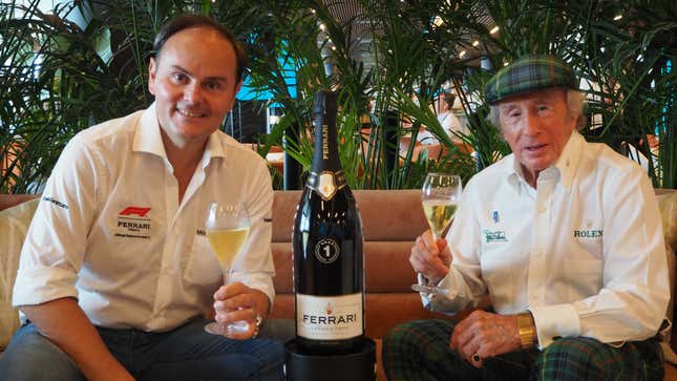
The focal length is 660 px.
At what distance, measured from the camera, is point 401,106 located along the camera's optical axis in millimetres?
3037

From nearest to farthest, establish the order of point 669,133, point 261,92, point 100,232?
point 100,232
point 669,133
point 261,92

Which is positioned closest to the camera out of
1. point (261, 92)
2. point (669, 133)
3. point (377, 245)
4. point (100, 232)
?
point (100, 232)

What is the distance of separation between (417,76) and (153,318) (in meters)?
1.92

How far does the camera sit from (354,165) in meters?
3.14

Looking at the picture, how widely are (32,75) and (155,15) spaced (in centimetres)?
66

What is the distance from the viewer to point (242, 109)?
149 inches

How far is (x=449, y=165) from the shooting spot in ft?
10.8

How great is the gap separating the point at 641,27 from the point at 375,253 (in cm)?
140

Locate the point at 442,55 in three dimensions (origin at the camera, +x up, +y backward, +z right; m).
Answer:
(0.66, -3.21, 0.50)

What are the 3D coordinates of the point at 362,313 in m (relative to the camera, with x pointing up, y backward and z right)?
(-0.22, -1.19, 0.04)

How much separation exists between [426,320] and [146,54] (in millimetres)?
1911

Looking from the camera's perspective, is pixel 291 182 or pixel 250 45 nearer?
pixel 250 45

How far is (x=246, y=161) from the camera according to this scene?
177 cm

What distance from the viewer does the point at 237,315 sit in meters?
1.24

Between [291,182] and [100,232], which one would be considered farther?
[291,182]

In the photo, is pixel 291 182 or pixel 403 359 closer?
pixel 403 359

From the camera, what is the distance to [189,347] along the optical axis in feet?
5.27

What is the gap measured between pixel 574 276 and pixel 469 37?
2003 millimetres

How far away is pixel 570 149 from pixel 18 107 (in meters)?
2.36

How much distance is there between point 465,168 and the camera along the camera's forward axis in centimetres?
332

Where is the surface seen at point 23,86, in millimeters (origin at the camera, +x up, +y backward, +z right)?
(450, -2859, -1364)

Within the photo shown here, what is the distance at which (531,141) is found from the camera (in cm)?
164
